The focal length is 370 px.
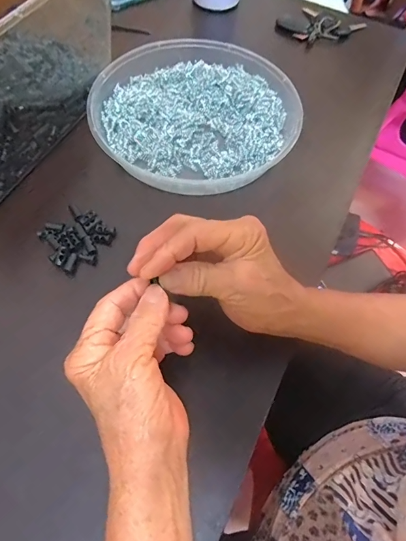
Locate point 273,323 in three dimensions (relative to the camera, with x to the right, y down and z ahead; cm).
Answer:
(5.0, 3.8, 26.1)

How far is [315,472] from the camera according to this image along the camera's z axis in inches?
13.58

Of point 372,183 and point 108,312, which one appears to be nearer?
point 108,312

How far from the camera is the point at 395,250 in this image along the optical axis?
27.29 inches

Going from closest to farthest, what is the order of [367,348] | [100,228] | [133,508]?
[133,508]
[367,348]
[100,228]

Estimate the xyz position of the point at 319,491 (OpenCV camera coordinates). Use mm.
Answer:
(102, 193, 320)

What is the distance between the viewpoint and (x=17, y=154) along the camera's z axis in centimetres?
37.6

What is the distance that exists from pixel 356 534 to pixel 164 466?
152mm

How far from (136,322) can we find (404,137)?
886 mm

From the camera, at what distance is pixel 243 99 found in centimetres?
45.1

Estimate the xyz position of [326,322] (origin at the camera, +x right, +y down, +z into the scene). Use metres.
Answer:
(0.092, 0.038, 0.274)

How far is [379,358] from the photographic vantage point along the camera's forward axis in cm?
30.9

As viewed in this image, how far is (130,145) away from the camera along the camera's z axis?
41.6cm

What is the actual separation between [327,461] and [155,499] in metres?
0.214

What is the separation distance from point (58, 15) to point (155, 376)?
1.786 feet

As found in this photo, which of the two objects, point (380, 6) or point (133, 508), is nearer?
point (133, 508)

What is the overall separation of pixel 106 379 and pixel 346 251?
592mm

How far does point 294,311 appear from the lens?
0.850 feet

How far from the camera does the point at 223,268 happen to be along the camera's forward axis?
248mm

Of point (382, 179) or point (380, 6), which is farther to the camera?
point (380, 6)

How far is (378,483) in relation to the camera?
12.16 inches

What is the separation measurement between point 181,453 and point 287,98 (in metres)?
0.402

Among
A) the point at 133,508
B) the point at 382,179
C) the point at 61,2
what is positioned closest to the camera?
the point at 133,508
